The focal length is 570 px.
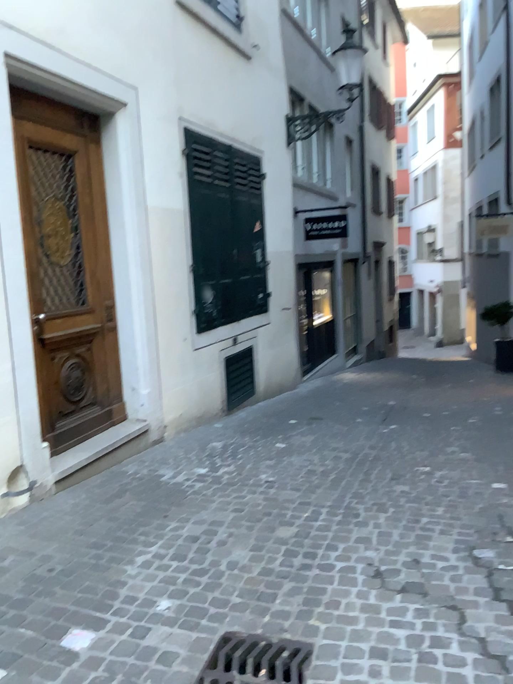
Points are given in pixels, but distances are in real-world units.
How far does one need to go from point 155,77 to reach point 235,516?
11.9ft

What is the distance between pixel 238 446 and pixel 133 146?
2.63m

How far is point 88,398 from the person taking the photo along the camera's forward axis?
4.46m

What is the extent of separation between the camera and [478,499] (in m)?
3.45

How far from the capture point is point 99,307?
15.1ft

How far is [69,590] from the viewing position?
2.53m

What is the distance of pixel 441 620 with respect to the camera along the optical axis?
2.20 m

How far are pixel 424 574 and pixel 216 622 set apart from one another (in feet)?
3.12

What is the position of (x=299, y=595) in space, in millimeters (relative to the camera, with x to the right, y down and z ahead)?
(189, 1126, 2457)

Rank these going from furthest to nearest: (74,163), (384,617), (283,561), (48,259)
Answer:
(74,163)
(48,259)
(283,561)
(384,617)

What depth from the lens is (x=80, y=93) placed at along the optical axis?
159 inches

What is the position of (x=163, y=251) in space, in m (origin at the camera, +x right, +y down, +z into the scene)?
(-0.81, -0.73, 4.98)

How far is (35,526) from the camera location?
3176mm

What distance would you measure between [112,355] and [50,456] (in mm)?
1098

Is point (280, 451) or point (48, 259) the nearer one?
point (48, 259)

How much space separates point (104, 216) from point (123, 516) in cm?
248

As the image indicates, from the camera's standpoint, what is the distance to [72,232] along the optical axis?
427cm

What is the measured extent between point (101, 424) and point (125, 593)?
2.21m

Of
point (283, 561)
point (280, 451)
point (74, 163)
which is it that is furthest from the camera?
point (280, 451)

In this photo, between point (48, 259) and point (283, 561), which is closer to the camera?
point (283, 561)

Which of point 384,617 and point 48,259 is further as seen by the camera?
point 48,259

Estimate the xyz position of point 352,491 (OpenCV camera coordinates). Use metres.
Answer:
(0.63, 1.01, 3.66)

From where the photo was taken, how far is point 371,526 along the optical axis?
3102 millimetres
